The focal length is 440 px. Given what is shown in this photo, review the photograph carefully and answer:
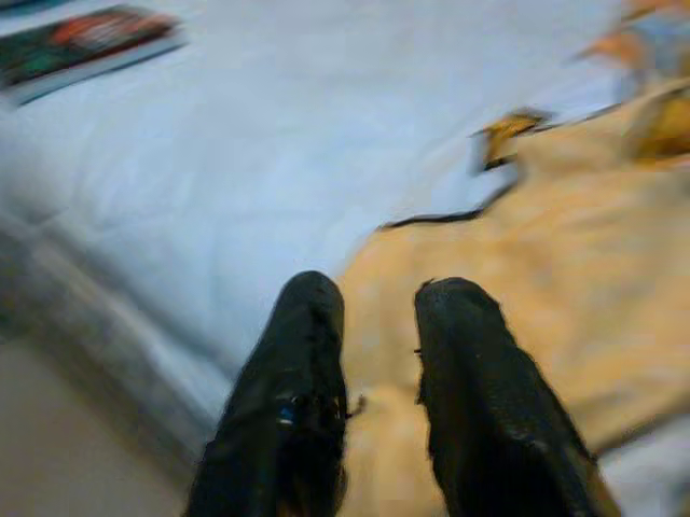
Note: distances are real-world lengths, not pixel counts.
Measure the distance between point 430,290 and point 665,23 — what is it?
0.42 metres

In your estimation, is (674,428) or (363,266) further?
(363,266)

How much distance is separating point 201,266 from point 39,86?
295mm

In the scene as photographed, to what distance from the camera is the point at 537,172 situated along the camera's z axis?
0.26 metres

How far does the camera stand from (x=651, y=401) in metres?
0.18

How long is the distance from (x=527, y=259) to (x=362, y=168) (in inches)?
5.88

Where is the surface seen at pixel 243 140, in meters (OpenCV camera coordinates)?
(-0.085, -0.097, 0.364)

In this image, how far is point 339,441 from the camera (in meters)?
0.07

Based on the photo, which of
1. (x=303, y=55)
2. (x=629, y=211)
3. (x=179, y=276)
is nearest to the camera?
(x=629, y=211)

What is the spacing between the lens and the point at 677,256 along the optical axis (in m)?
0.23

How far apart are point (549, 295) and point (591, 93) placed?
0.17 metres

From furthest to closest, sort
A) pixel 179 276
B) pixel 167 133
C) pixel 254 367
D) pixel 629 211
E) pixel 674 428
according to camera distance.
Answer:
pixel 167 133, pixel 179 276, pixel 629 211, pixel 674 428, pixel 254 367

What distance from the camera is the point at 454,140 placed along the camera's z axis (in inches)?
14.07

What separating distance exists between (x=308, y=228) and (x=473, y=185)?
110 mm

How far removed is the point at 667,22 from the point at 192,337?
46.1 centimetres

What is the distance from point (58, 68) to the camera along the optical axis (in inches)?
17.10

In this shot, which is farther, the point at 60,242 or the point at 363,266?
the point at 60,242

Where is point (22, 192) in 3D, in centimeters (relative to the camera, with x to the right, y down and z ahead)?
(-28.4, -5.6, 38.1)

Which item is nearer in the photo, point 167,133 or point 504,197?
point 504,197

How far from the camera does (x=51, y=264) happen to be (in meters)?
0.39

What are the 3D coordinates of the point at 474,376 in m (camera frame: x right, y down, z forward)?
(0.020, 0.018, 0.065)

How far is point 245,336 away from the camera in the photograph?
26.6cm

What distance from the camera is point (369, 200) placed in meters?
0.30
